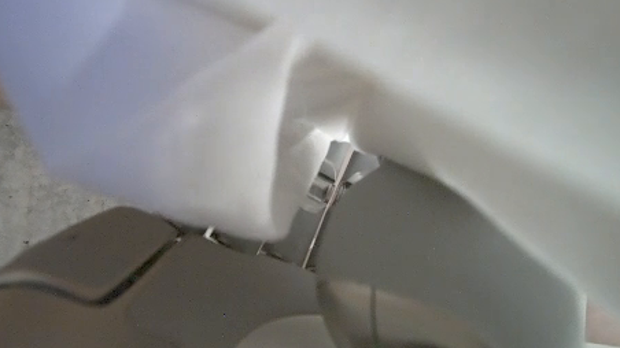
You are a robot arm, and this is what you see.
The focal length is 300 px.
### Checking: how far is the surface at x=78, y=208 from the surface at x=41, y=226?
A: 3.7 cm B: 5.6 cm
B

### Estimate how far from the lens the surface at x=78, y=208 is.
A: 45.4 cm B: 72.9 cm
A

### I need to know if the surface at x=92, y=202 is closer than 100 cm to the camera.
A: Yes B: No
A

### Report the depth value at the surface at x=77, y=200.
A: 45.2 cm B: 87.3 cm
A

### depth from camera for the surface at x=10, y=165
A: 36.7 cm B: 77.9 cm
A

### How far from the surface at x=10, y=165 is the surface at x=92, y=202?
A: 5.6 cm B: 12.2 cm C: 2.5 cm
B

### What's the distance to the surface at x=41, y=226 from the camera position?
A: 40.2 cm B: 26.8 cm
A

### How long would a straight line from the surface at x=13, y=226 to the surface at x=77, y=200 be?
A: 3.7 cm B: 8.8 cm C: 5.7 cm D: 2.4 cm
B

